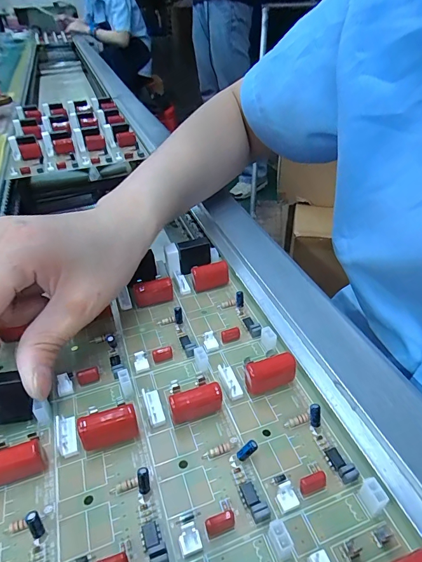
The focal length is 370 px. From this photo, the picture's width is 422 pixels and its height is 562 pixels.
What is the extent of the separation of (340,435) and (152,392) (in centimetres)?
10.0

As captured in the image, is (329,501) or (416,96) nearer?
(329,501)

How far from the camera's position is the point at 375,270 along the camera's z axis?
0.233 metres

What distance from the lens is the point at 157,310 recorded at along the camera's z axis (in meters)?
0.260

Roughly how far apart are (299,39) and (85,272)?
0.232 m

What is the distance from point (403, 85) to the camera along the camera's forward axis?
8.28 inches

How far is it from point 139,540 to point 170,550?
0.014 m

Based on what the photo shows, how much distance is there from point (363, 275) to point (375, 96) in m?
0.108

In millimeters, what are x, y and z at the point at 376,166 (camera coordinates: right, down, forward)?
(106, -73, 233)

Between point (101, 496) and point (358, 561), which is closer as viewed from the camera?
point (358, 561)

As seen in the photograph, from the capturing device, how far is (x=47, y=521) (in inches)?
6.22

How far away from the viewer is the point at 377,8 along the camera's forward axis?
20.1 centimetres

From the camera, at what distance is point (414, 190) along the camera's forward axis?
0.710ft

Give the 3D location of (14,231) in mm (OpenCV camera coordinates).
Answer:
(-90, -23, 168)

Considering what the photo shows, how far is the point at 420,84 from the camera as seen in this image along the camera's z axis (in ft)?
0.685

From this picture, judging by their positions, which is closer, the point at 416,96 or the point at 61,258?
the point at 61,258

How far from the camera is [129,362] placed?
0.735 feet

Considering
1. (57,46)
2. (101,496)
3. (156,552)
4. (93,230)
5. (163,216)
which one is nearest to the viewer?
(156,552)

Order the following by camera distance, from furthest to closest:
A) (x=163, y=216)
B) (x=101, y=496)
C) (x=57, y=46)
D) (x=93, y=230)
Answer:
(x=57, y=46), (x=163, y=216), (x=93, y=230), (x=101, y=496)

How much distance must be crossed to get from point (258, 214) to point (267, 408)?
1.515m

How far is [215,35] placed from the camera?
168.3 cm

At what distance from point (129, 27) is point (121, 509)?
8.979 feet

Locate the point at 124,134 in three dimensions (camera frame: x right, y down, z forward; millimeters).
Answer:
(-129, -218, 539)
